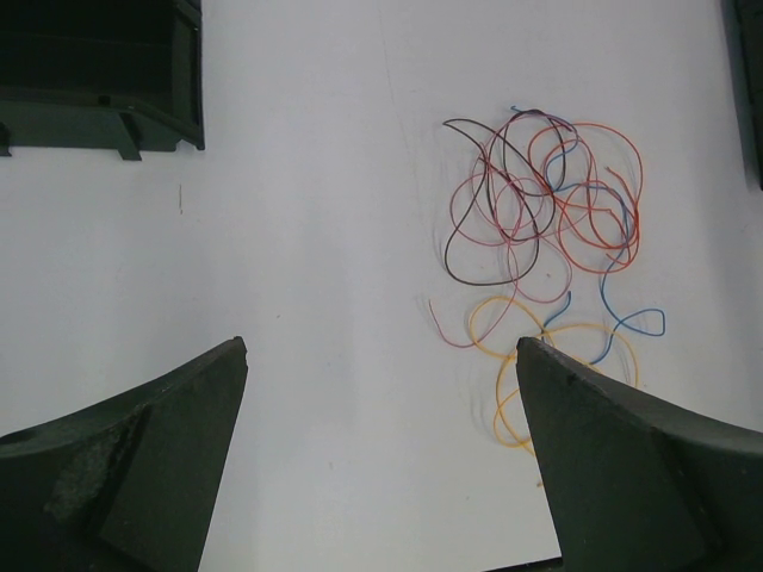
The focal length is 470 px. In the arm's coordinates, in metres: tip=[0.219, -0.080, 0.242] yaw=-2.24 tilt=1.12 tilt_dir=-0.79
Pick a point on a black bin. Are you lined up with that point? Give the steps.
Black bin: at (101, 74)
Spot straight below the gripper: (312, 376)
Error right in the image ~ -0.178 m
Error up in the image ~ 0.241 m
Image right, in the arm's axes = (cos(yaw), sin(yaw)) = (cos(-2.24), sin(-2.24)) = (-0.620, -0.784)
Image up, in the arm's axes = (-sin(yaw), cos(yaw)) = (0.784, -0.620)
Move = error right * image right + error up * image up = -0.178 * (-0.620, -0.784) + 0.241 * (0.784, -0.620) = (0.299, -0.010) m
New position = tip + move = (0.219, -0.080) + (0.299, -0.010) = (0.518, -0.090) m
Length of the move = sqrt(0.299**2 + (-0.010)**2) = 0.299 m
Lined up (within 0.02 m)? 0.299 >= 0.02, so no
